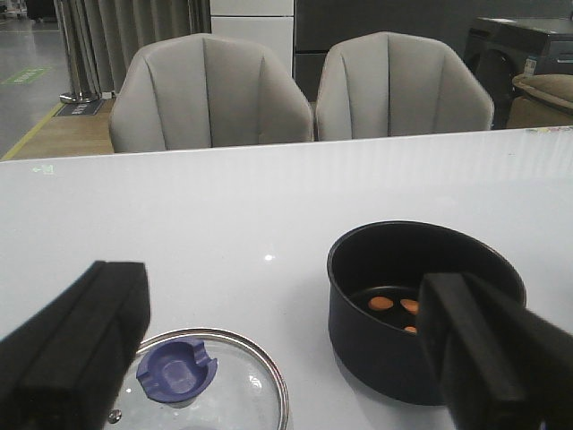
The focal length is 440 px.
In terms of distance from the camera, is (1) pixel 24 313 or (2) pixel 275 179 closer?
(1) pixel 24 313

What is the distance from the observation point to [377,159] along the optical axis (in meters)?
0.849

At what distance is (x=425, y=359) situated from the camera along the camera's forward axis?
33.9 centimetres

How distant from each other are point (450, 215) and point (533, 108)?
132.1 cm

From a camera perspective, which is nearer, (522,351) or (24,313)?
(522,351)

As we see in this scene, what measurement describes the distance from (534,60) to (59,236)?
1.850m

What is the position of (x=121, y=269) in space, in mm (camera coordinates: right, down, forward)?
(-38, 17, 103)

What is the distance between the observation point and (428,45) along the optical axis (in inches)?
46.96

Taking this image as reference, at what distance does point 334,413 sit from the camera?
373mm

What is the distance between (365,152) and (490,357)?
31.89 inches

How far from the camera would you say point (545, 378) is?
7.2cm

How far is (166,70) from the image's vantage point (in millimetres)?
1062

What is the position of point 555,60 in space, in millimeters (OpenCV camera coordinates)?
(1056, -536, 1751)

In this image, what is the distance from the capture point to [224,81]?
1111mm

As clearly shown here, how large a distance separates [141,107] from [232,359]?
0.755 meters

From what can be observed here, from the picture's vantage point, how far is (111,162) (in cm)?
81.3

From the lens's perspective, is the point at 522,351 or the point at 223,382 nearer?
the point at 522,351

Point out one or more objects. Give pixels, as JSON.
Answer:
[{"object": "glass lid", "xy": [243, 394]}]
